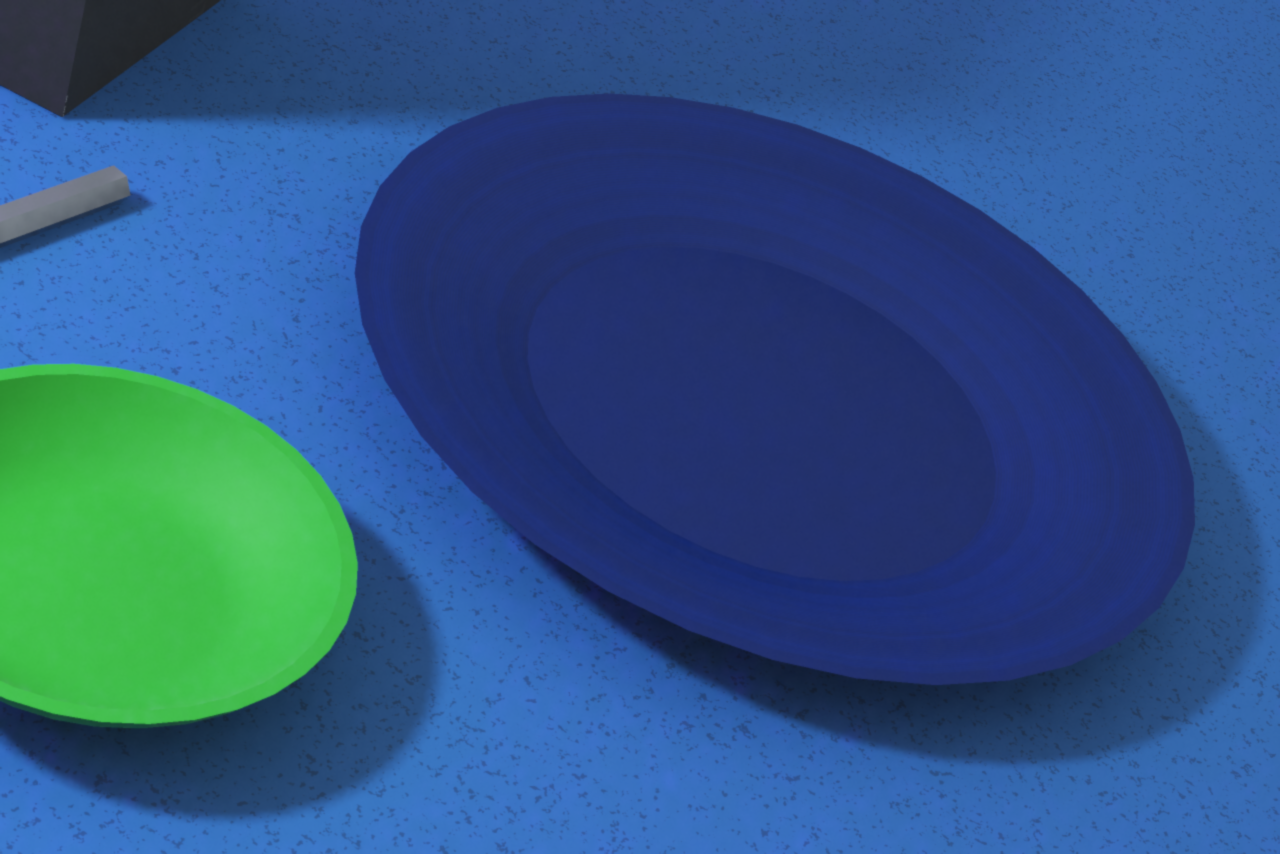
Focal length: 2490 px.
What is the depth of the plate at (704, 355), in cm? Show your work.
True span ≈ 19.3 cm
Edge pixels: (372, 201), (1177, 576)
Apparent span = √((1177 - 372)² + (576 - 201)²) = 888 px
Distance from the camera = focal length × true span / apparent span = 2490 × 19.3 / 888 = 54.1 cm
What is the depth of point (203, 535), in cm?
47.5
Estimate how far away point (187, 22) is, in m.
0.61
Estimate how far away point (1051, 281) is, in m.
0.61
